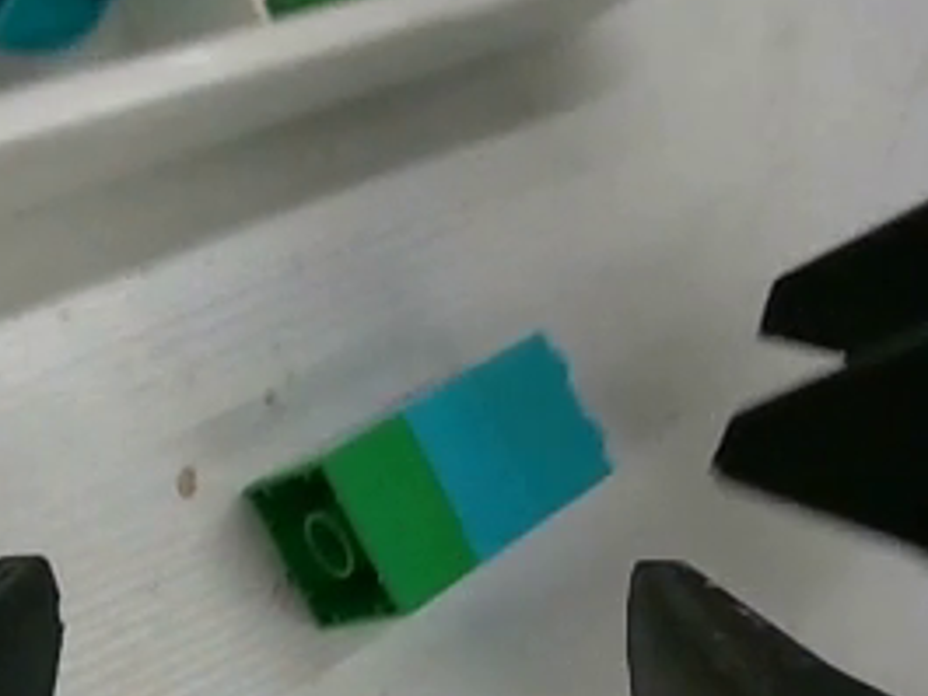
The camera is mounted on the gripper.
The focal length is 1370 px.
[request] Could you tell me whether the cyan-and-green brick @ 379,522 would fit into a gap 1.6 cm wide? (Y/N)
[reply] N
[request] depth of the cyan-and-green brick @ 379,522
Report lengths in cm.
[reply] approximately 23.7 cm
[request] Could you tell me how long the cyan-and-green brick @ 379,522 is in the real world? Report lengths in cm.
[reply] approximately 6.4 cm
